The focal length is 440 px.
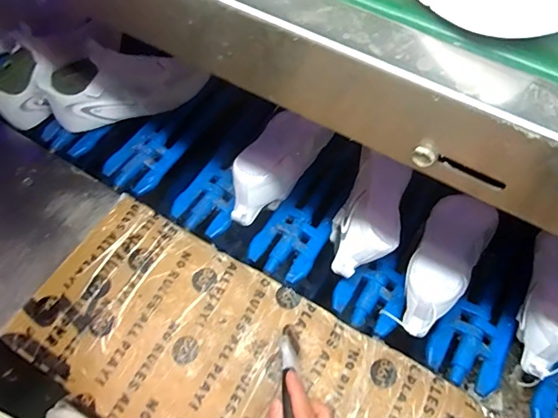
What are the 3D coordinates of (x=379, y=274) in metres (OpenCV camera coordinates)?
(0.142, 0.093, 0.628)

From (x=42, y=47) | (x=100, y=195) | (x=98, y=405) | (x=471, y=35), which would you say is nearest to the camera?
(x=471, y=35)

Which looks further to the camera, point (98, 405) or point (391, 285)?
point (391, 285)

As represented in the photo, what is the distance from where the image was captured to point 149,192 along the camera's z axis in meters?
0.710

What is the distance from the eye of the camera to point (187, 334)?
55.7 cm

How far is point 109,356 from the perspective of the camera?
21.58 inches

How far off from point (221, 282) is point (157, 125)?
32.3cm

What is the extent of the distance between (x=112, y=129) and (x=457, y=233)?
0.574m

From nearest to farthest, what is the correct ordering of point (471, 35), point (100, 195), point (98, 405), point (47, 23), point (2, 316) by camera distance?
1. point (471, 35)
2. point (98, 405)
3. point (2, 316)
4. point (100, 195)
5. point (47, 23)

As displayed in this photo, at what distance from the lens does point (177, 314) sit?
568 millimetres

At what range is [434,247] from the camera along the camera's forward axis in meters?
0.577

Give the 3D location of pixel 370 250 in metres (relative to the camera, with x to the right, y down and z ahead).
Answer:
(0.118, 0.053, 0.567)

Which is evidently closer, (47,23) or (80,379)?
(80,379)

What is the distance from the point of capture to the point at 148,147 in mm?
738

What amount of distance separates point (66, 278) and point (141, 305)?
11.2 cm

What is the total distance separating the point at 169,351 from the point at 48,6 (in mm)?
698

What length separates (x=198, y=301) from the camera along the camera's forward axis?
1.887 ft

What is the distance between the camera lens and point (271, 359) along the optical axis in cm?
54.1

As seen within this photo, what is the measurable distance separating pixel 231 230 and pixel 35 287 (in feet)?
1.135

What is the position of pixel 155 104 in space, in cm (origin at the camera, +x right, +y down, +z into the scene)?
(-21.0, -17.7, 74.8)

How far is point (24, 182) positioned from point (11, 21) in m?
0.365

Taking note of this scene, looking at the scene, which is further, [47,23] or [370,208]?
[47,23]

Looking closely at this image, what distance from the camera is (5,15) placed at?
81.8cm
